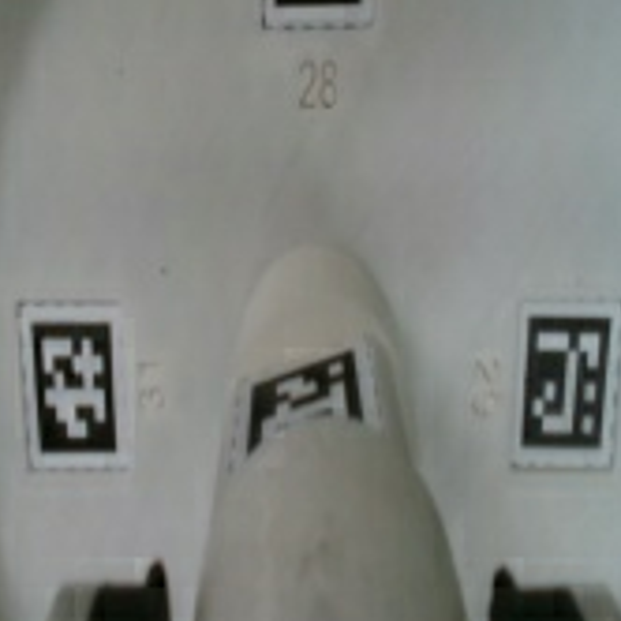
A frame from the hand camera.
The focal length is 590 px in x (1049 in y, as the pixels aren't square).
depth of the spot at [39, 428]: 156 mm
viewer distance to the spot at [383, 256]: 151 mm
the spot at [469, 35] observed depth: 143 mm
the spot at [31, 289] distance to camera: 150 mm
depth to the spot at [405, 282]: 152 mm
the spot at [95, 521]/the spot at [267, 301] farther from lens: The spot at [95, 521]
